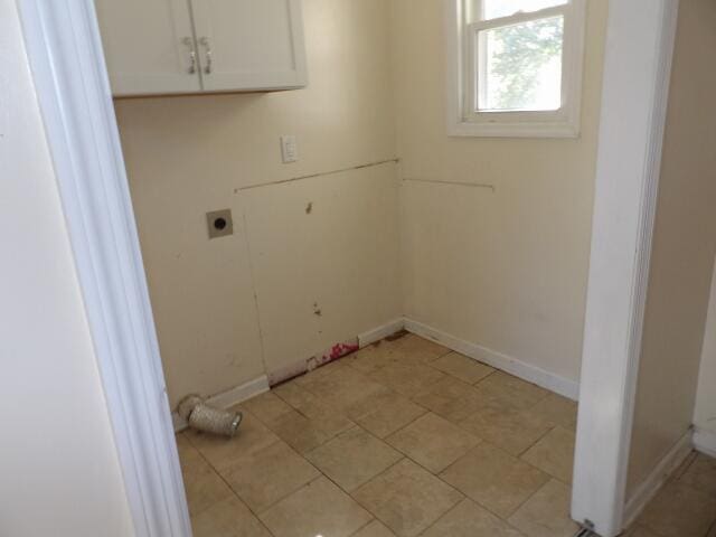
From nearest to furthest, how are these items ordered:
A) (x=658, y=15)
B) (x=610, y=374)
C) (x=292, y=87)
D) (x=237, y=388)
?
(x=658, y=15) → (x=610, y=374) → (x=292, y=87) → (x=237, y=388)

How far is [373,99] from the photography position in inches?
107

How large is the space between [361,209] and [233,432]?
127 cm

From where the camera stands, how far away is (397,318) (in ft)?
10.4

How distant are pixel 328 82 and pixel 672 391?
191 cm

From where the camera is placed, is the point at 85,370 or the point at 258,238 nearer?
the point at 85,370

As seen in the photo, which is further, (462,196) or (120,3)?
(462,196)

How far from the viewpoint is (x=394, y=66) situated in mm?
2766

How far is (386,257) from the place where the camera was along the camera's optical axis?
3006mm

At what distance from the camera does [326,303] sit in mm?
2785

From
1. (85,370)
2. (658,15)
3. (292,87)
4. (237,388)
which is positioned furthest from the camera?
(237,388)

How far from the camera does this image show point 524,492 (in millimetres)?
1886

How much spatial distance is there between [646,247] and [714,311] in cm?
76

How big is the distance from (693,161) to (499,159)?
964mm

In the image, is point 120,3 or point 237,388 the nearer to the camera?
point 120,3

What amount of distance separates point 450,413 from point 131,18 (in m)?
1.94

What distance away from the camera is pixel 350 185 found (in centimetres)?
273

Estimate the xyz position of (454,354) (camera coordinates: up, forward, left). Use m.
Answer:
(-0.46, 2.88, -0.52)

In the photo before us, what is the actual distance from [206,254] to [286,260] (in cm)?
41

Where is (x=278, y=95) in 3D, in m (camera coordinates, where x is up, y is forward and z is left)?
(0.76, 2.37, 0.35)

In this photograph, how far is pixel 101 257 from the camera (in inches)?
26.3

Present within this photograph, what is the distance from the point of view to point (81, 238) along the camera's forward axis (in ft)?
2.14

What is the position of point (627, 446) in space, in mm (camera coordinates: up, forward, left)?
(-529, 1588, -798)
